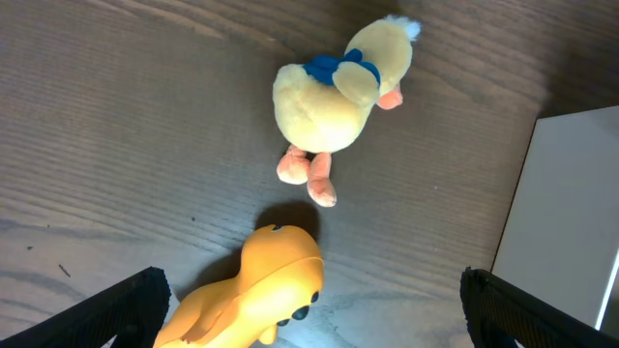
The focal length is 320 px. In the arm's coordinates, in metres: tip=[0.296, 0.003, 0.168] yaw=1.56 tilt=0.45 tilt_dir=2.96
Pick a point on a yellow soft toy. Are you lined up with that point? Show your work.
Yellow soft toy: at (330, 90)
Where the gripper would land: (294, 210)
Offset right in the picture ≈ 0.021 m
Offset up in the picture ≈ 0.087 m
Picture right, in the arm's axes = (cos(yaw), sin(yaw)) = (cos(1.56), sin(1.56)) = (0.011, 1.000)
Picture up, in the arm's axes = (-sin(yaw), cos(yaw)) = (-1.000, 0.011)
Move = offset right × picture right + offset up × picture up = 0.021 × (0.011, 1.000) + 0.087 × (-1.000, 0.011) = (-0.087, 0.022) m
Target = tip + move = (0.296, 0.003) + (-0.087, 0.022) = (0.209, 0.025) m
Length of the move = √((-0.087)² + 0.022²) = 0.090 m
Lined up (within 0.02 m)? 0.090 ≥ 0.02, so no
